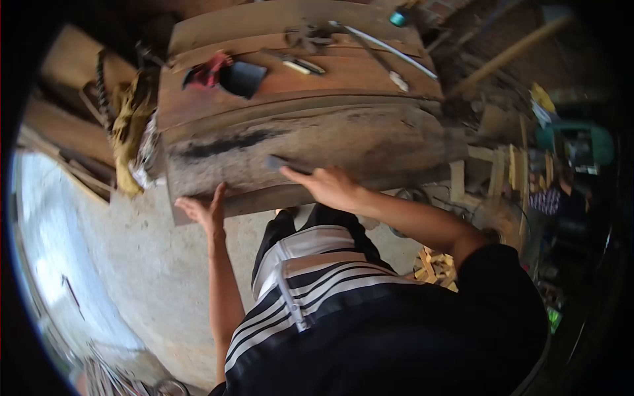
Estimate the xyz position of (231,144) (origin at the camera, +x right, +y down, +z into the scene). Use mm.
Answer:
(-212, -130, 426)

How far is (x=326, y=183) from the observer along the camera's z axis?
36.2 cm

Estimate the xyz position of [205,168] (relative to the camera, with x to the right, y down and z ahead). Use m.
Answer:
(-0.278, -0.075, 0.418)

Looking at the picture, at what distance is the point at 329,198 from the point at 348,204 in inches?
1.45

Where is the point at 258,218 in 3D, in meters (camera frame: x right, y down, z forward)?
(-0.399, 0.112, 1.208)

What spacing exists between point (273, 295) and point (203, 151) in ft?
1.251

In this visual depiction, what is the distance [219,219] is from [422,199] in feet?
4.605

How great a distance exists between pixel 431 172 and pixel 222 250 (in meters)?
0.614

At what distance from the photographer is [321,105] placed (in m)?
0.468

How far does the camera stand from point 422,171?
21.93 inches

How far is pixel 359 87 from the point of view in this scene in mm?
481

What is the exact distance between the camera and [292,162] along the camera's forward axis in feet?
1.491

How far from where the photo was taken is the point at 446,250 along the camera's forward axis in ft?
0.931

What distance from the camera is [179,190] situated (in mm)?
410

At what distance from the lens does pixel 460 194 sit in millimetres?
1347

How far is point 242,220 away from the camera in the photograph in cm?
118.7

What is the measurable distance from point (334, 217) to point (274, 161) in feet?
0.655
